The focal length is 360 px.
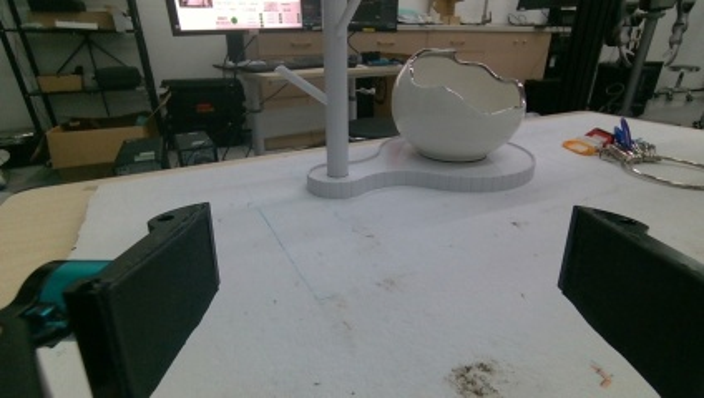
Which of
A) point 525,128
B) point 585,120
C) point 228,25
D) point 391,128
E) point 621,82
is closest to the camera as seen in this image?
point 525,128

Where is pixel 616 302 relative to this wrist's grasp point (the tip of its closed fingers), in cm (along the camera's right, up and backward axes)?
(4.6, -1.4, 3.8)

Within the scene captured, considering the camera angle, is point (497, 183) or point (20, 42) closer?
point (497, 183)

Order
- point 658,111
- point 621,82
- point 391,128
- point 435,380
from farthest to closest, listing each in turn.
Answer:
1. point 658,111
2. point 621,82
3. point 391,128
4. point 435,380

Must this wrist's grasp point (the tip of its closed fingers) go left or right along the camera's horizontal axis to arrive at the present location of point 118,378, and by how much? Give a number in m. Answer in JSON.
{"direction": "left", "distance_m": 0.045}

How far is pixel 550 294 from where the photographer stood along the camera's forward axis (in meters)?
0.205

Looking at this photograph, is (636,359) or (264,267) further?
(264,267)

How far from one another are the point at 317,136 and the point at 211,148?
2.129 feet

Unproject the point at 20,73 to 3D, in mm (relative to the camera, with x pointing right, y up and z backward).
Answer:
(-2193, 830, -2370)

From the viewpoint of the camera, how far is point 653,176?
1.202ft

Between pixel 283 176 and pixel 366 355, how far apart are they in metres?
0.246

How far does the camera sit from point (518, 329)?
18.2cm

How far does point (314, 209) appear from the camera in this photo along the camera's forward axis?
1.011 ft

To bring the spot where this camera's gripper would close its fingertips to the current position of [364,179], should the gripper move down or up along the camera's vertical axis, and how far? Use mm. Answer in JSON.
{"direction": "up", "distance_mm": 25}

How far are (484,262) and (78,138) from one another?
2.481 m

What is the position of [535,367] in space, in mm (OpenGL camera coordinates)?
(82, -76, -161)

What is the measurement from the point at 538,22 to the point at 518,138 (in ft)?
11.441

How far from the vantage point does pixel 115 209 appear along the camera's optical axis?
12.28 inches

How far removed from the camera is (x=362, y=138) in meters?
1.273

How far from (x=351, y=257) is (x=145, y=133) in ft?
7.807

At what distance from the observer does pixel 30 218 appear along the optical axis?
13.34 inches

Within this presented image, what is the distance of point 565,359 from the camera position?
16.5 centimetres

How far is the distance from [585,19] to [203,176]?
1889 millimetres

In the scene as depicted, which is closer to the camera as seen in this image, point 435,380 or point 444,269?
point 435,380

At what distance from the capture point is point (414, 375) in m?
0.158

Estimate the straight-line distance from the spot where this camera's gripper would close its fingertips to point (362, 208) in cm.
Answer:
19.6

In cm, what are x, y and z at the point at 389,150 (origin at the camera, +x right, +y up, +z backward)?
(4.2, 5.6, -41.0)
